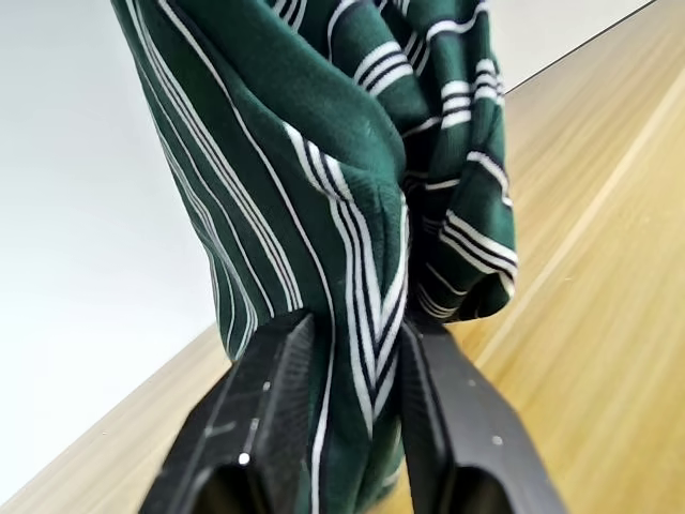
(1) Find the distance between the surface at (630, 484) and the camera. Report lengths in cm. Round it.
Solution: It's about 9 cm away.
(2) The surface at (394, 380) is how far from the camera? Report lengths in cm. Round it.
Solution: It's roughly 8 cm from the lens.
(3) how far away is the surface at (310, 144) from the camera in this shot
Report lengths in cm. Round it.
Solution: Its depth is about 8 cm.
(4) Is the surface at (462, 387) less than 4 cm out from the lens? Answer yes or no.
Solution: no
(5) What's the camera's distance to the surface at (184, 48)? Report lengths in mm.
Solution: The surface at (184, 48) sits about 83 mm away.
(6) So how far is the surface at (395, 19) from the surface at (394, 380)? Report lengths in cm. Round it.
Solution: roughly 9 cm
